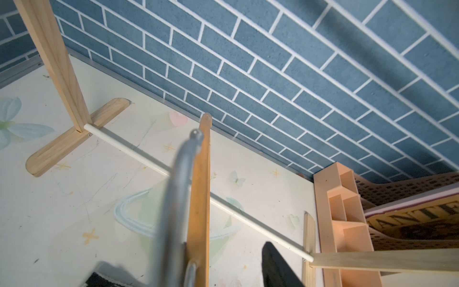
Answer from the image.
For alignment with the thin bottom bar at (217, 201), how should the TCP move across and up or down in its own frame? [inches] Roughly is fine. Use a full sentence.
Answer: The alignment correction needed for the thin bottom bar at (217, 201) in the gripper's frame is 1 inch to the left and 7 inches down.
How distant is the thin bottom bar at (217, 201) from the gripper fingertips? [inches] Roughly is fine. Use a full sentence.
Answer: The thin bottom bar at (217, 201) is located 11 inches from the end effector's fingertips.
